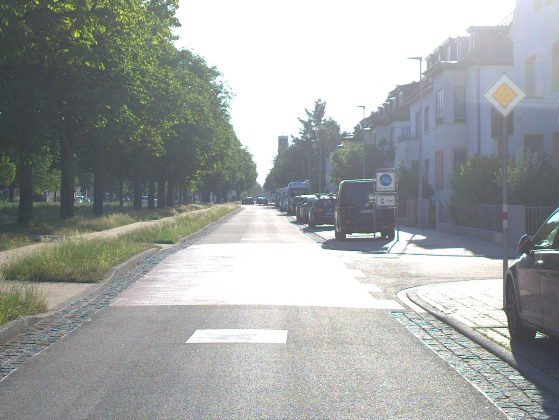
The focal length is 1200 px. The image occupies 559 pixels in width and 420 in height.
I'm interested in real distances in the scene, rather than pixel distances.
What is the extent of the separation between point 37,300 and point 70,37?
2315 centimetres

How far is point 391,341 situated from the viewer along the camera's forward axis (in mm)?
12415

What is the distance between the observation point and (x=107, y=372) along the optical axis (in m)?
9.84

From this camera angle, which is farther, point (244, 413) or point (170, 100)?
point (170, 100)

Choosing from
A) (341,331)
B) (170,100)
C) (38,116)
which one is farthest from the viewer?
(170,100)

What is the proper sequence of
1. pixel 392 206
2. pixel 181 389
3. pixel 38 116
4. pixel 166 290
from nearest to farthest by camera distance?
pixel 181 389 < pixel 166 290 < pixel 392 206 < pixel 38 116

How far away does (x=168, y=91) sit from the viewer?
168 feet

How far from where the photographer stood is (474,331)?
13238 mm

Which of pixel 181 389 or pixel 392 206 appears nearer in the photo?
pixel 181 389

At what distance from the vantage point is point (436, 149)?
70133mm

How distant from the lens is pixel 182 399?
8.58 metres

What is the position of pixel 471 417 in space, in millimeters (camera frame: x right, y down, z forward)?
(1282, 1377, 8021)

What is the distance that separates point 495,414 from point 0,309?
248 inches

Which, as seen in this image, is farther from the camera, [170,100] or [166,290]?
[170,100]

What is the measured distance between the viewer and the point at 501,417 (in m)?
8.01

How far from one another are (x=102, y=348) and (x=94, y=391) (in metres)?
2.53

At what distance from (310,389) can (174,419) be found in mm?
1551

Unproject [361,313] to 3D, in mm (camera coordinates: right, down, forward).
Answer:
(1052, 1321, 15377)

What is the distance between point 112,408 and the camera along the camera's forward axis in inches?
318

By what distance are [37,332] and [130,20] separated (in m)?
22.4

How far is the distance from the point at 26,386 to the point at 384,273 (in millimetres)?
14793

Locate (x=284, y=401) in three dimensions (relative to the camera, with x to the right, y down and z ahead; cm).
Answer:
(4, 133, 841)

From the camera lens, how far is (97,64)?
4218 cm
